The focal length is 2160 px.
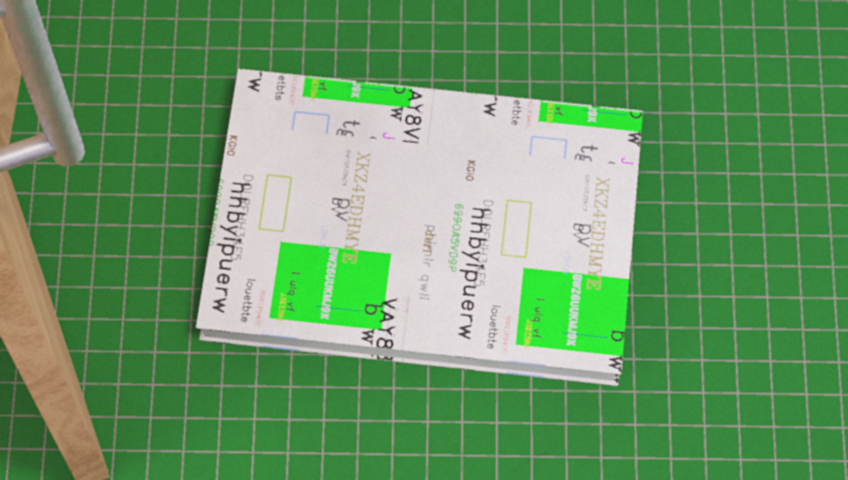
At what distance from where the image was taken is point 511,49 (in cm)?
104.1

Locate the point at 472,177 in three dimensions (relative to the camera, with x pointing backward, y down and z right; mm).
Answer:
(-996, -29, 22)

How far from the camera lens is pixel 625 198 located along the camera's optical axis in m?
0.99

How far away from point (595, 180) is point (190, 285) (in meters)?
0.19

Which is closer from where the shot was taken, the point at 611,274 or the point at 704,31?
the point at 611,274

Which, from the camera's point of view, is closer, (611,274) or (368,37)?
(611,274)

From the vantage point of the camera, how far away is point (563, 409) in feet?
3.19

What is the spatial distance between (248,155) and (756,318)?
0.25m

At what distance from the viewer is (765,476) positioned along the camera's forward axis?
0.96m

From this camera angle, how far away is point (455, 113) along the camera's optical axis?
3.309ft

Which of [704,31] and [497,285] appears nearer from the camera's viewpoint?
[497,285]

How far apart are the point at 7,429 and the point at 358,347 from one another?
16.1cm

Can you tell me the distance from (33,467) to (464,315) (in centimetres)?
20.4

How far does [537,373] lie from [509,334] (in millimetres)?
24

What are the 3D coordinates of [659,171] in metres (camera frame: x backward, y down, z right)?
(-1.017, -0.032, 0.111)

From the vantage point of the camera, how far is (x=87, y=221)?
100.5 cm

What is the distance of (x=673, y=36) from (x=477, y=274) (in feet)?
0.54

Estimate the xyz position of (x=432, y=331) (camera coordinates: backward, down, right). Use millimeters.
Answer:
(-968, 41, 4)

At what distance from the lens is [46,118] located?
69.1 cm

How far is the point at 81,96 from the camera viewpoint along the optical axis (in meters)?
1.03

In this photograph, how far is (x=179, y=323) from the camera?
986 mm
